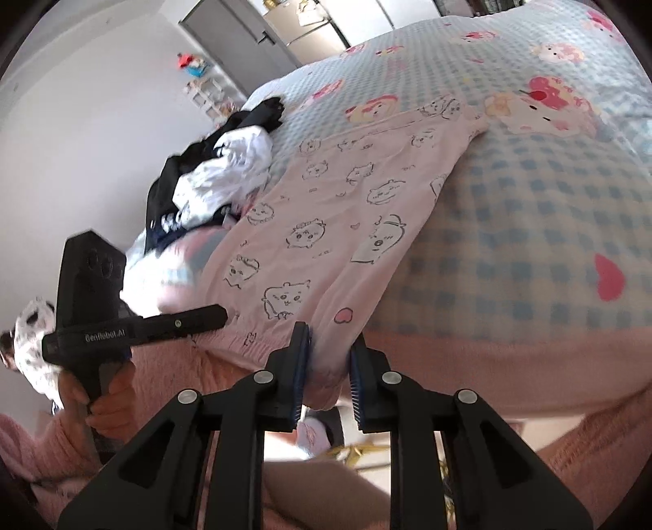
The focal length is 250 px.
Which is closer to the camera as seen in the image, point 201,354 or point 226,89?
point 201,354

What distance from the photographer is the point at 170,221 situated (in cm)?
48.7

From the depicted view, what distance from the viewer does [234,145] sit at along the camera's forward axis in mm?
578

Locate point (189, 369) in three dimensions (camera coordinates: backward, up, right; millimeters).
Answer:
(-326, -161, -210)

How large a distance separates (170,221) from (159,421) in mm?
545

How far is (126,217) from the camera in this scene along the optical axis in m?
1.65

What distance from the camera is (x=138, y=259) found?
0.64 meters

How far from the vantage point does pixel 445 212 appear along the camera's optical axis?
19.7cm

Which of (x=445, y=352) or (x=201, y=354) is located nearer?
(x=445, y=352)

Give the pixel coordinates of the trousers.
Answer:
(346, 228)

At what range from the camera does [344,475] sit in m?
0.20

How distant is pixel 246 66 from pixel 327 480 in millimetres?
3190

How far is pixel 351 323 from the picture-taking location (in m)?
0.11

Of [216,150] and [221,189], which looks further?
[216,150]

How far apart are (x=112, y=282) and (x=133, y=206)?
2157 mm

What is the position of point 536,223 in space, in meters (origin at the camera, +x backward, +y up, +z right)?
(-0.140, 0.033, 0.163)

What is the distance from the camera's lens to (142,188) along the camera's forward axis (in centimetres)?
172.7

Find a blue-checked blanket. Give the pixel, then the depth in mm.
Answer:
(530, 245), 138 mm

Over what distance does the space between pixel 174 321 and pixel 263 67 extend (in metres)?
2.92
